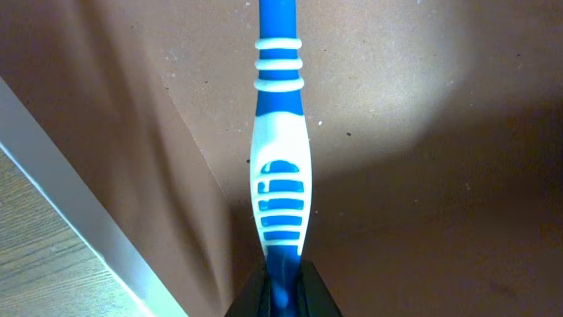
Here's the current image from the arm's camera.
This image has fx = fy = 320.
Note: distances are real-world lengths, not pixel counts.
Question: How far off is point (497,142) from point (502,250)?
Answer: I'd say 5.7 centimeters.

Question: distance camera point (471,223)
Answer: 17.7 centimeters from the camera.

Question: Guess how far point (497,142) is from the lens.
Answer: 16.9 centimeters or so.

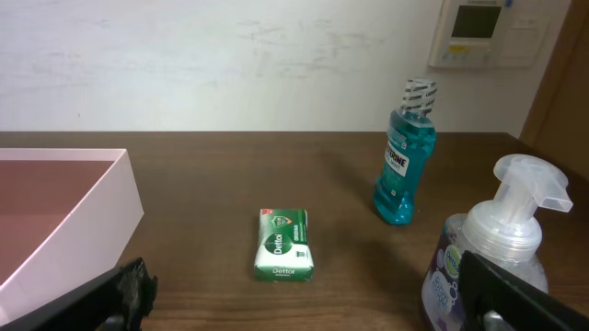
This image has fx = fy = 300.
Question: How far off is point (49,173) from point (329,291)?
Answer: I'd say 33.8 centimeters.

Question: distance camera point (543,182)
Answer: 17.7 centimeters from the camera.

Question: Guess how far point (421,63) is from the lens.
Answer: 58.9 centimeters or so.

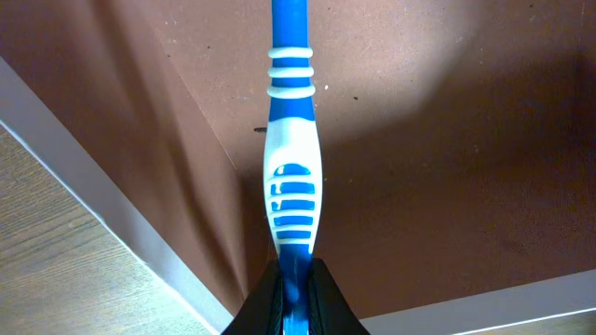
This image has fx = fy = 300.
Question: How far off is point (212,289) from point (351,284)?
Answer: I'd say 6.8 centimeters.

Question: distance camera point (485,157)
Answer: 17.8 centimeters from the camera.

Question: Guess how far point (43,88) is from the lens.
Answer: 7.9 centimeters or so.

